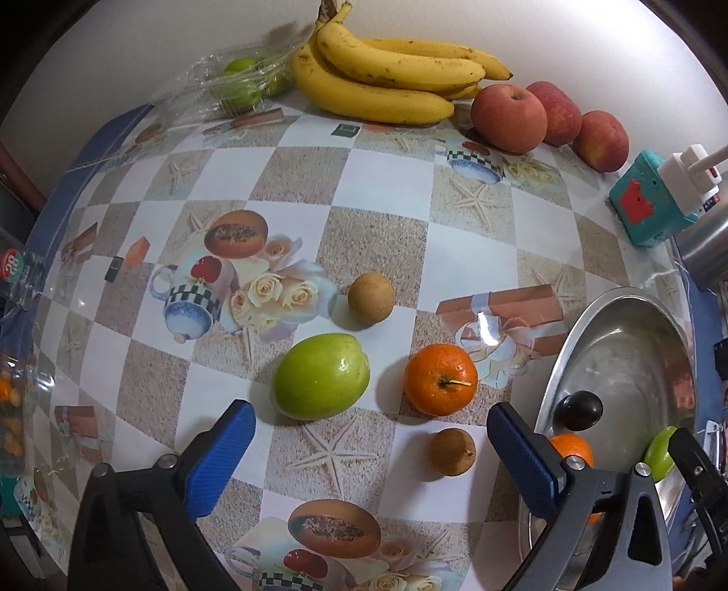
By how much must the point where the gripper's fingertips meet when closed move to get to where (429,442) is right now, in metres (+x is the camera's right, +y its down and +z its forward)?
(0.034, 0.033, 0.013)

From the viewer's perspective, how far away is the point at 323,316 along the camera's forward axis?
0.531 ft

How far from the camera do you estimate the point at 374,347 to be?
0.516ft

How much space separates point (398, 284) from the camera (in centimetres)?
16.7

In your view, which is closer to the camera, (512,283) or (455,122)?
(512,283)

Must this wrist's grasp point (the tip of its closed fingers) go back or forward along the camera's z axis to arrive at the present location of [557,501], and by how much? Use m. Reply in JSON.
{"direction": "back", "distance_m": 0.077}

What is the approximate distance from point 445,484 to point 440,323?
9.5cm

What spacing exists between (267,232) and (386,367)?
0.393 ft

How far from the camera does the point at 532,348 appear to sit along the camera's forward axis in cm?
15.7

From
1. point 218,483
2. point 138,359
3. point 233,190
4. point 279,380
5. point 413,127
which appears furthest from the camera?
point 413,127

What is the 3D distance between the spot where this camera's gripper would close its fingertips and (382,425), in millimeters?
29

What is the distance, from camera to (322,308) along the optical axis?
163mm

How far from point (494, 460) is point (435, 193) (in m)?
0.18

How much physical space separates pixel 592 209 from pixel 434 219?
0.18 metres

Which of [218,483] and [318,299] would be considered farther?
[318,299]

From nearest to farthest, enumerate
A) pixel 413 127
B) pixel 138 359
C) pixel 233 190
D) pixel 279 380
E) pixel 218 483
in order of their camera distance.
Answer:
1. pixel 218 483
2. pixel 279 380
3. pixel 138 359
4. pixel 233 190
5. pixel 413 127

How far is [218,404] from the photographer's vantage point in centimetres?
14.6

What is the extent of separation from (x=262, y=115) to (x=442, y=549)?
398 mm

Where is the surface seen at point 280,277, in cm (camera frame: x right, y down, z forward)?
(-5.6, -2.7, 16.8)

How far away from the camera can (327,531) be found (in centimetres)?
12.6

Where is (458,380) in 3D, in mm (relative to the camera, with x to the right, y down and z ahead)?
(41, 27, 119)

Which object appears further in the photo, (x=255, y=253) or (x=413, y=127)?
(x=413, y=127)

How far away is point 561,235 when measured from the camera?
0.18 metres

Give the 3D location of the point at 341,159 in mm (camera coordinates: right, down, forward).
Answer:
(-21, -126, 193)

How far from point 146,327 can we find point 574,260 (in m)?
0.33

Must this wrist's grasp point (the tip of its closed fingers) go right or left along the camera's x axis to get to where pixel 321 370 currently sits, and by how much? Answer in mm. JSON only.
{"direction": "left", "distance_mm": 21}

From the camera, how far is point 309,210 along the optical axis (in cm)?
18.0
